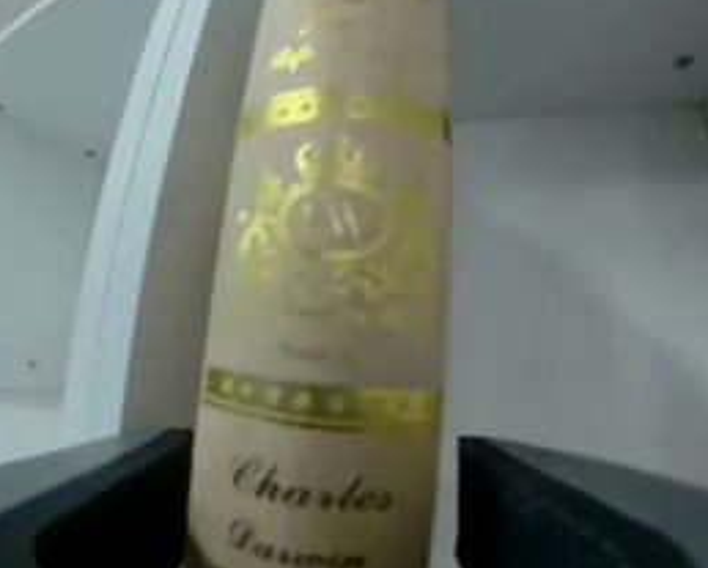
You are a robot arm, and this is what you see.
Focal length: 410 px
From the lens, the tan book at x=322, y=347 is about 6 cm away.
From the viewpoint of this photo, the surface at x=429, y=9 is 8 cm away.
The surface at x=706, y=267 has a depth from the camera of 26 cm.
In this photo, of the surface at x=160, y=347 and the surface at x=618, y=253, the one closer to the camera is the surface at x=160, y=347.
